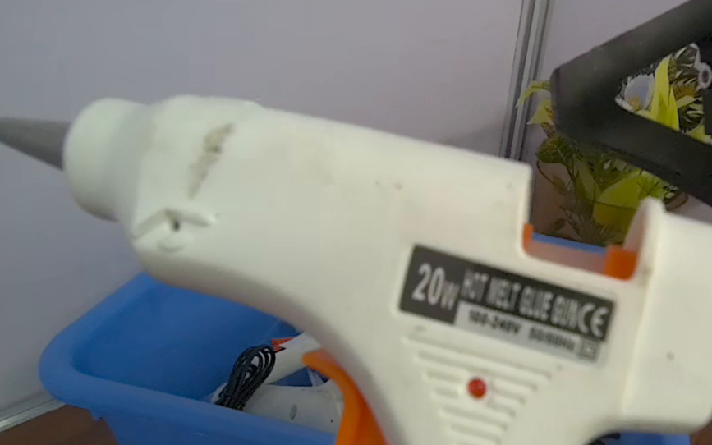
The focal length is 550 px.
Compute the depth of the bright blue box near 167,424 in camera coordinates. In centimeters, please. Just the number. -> 33.7
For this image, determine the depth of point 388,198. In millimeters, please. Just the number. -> 79
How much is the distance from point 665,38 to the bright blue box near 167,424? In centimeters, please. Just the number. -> 31.7
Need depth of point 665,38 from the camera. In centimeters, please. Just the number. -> 11.6
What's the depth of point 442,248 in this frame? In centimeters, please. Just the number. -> 7.5
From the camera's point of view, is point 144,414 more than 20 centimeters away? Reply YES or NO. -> YES.
